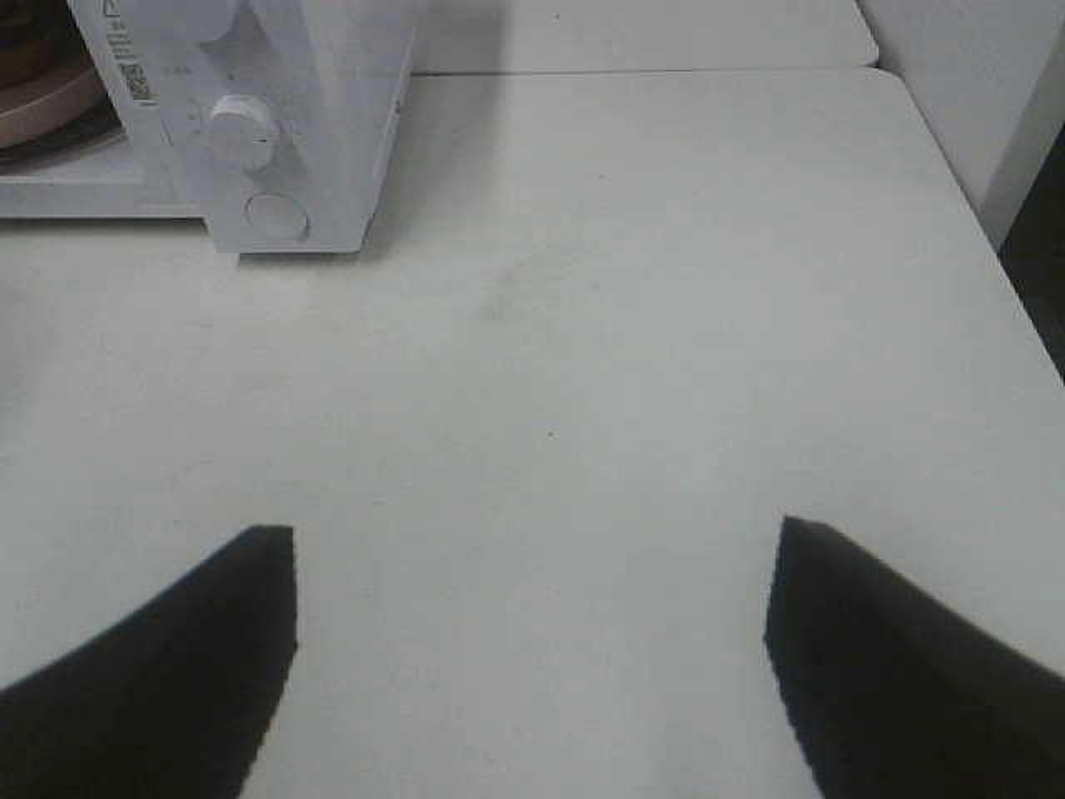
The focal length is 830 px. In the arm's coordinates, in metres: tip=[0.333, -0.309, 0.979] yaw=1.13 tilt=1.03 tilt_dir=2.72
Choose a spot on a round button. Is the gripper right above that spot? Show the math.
Round button: at (245, 133)
Where the gripper would land: below the picture
Error right in the picture ≈ -0.150 m
Error up in the picture ≈ 0.325 m
Picture right, in the arm's axes = (cos(yaw), sin(yaw)) = (cos(1.13), sin(1.13)) = (0.427, 0.904)
Picture up, in the arm's axes = (-sin(yaw), cos(yaw)) = (-0.904, 0.427)
Move = error right × picture right + error up × picture up = -0.150 × (0.427, 0.904) + 0.325 × (-0.904, 0.427) = (-0.358, 0.003) m
Goal = tip + move = (0.333, -0.309) + (-0.358, 0.003) = (-0.025, -0.306) m
Length of the move = √((-0.358)² + 0.003²) = 0.358 m
Lined up (within 0.02 m)? 0.358 ≥ 0.02, so no
